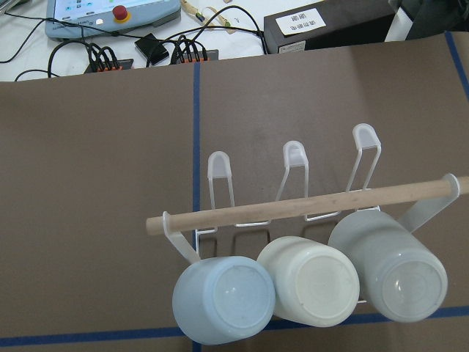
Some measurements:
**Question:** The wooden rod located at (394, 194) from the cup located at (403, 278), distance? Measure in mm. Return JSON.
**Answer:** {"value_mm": 60}

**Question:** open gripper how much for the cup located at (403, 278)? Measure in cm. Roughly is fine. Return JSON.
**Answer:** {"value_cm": 6}

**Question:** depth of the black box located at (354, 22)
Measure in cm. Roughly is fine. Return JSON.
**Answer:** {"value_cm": 61}

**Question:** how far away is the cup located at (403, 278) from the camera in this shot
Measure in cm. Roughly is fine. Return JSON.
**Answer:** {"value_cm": 24}

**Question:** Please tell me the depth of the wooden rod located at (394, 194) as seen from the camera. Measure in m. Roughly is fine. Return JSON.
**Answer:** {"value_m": 0.26}

